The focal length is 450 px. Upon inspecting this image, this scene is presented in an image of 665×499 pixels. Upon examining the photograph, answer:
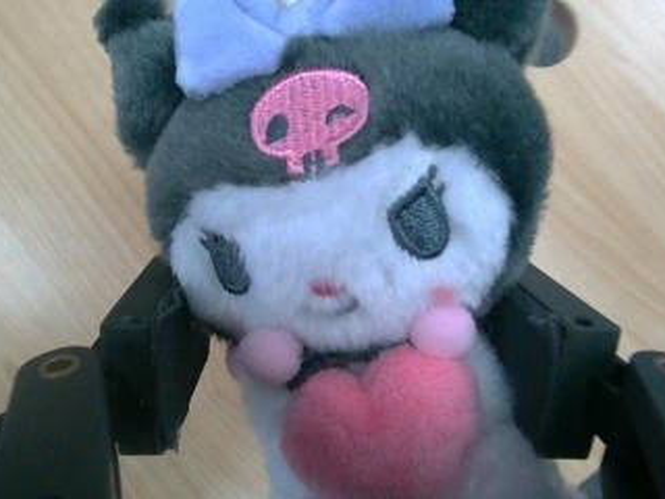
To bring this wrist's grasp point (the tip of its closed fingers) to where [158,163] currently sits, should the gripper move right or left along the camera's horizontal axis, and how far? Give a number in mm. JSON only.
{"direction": "left", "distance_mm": 27}

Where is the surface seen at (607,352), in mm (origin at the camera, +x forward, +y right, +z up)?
(71, 41, -15)

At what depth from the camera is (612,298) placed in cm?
30.9

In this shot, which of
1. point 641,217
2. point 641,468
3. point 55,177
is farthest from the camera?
point 641,217

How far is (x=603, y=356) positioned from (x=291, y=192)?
0.174 ft

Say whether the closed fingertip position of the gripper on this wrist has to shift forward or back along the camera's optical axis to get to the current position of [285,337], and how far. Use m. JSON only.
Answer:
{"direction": "back", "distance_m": 0.038}

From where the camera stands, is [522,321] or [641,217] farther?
[641,217]

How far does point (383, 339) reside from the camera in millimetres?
75

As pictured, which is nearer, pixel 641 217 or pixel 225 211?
pixel 225 211

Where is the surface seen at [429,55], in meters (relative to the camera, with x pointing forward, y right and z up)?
(0.064, 0.013, 0.027)

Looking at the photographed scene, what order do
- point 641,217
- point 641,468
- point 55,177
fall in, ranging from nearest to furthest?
1. point 641,468
2. point 55,177
3. point 641,217

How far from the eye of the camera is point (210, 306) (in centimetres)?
7.6

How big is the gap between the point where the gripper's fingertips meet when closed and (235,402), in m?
0.208

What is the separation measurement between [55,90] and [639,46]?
0.387m

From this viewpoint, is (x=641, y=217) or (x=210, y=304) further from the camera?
(x=641, y=217)

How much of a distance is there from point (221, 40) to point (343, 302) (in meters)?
0.043

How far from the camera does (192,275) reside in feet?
0.244

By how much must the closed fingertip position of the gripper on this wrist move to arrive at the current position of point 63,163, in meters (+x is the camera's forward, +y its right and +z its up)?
(0.170, -0.176, 0.063)

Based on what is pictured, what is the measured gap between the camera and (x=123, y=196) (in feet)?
0.935

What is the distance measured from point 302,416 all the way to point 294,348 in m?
0.011

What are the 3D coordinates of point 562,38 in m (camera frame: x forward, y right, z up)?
(0.311, 0.151, 0.140)

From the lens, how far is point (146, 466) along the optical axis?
0.283 meters

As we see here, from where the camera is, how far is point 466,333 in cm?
7.4

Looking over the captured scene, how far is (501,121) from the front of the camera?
2.63 inches

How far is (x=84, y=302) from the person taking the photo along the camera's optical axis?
0.281 m

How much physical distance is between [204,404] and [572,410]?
0.840 ft
